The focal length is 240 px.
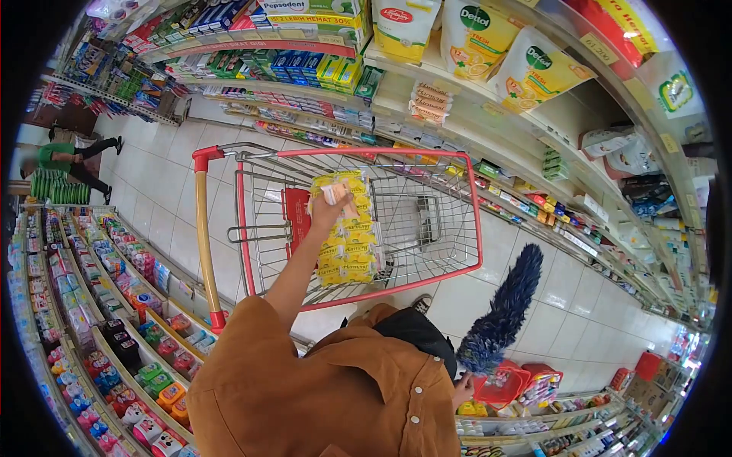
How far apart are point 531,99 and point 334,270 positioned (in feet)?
2.15

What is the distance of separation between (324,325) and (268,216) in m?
0.73

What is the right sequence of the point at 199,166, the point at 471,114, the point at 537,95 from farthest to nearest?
1. the point at 471,114
2. the point at 199,166
3. the point at 537,95

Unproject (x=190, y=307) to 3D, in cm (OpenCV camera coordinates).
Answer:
(-114.5, 49.6, 114.9)

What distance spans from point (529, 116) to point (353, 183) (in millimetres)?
488

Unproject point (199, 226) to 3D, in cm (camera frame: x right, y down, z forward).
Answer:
(-35.4, -1.0, 40.7)

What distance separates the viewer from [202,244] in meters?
0.41

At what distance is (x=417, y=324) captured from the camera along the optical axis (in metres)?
0.41

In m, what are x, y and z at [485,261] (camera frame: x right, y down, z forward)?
(0.707, 0.180, 1.249)

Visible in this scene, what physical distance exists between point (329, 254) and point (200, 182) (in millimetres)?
416

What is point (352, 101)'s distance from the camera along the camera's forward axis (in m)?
0.55

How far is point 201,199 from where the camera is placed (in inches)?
16.33

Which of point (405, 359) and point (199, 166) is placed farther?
point (199, 166)

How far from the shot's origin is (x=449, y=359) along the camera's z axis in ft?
1.29

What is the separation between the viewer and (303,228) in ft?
2.17

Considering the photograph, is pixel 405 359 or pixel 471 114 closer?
pixel 405 359

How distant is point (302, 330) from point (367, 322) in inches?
37.29

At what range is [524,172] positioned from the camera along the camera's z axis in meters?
0.51

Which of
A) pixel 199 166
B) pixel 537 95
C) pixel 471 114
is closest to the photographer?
pixel 537 95

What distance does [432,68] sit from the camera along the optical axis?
0.35 metres

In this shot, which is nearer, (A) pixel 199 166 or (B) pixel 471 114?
(A) pixel 199 166

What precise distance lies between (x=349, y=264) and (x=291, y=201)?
0.813 feet

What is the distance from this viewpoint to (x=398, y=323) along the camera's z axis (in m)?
0.41
